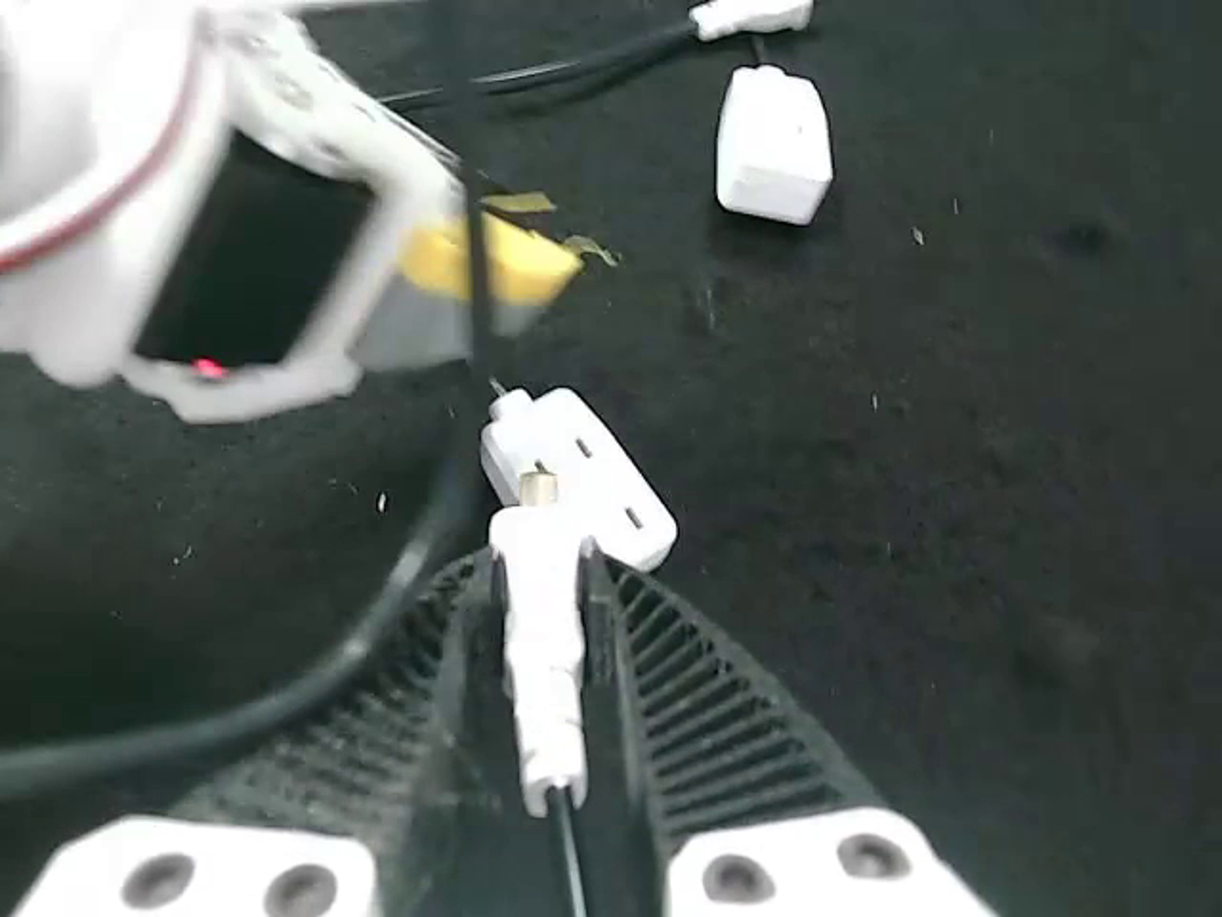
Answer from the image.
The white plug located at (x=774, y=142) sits 9.9 inches from the camera.
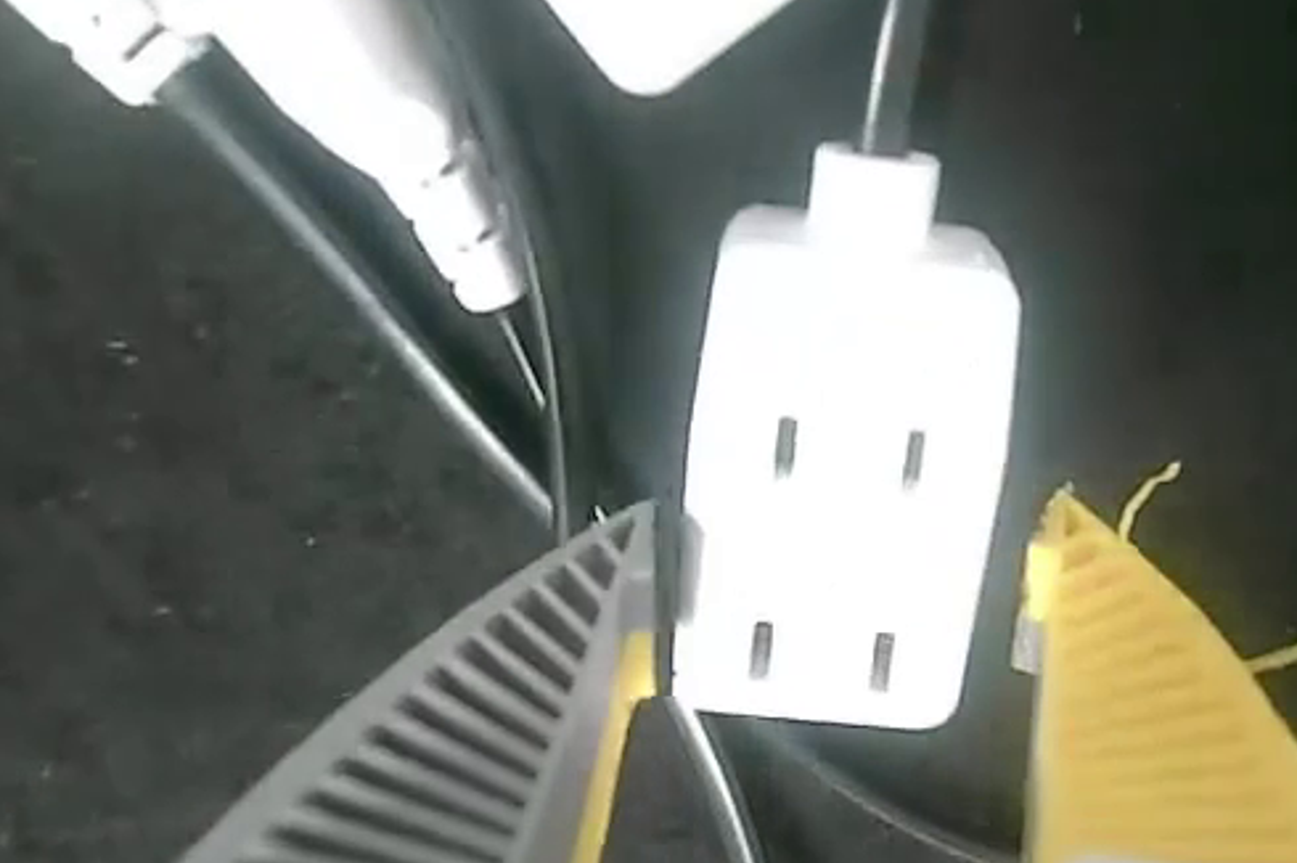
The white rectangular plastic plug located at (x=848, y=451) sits 4.3 inches from the camera.
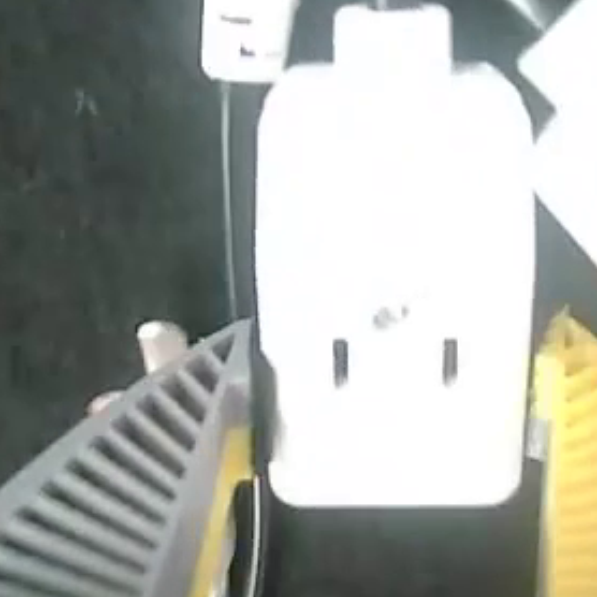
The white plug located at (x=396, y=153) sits 3.9 inches from the camera.
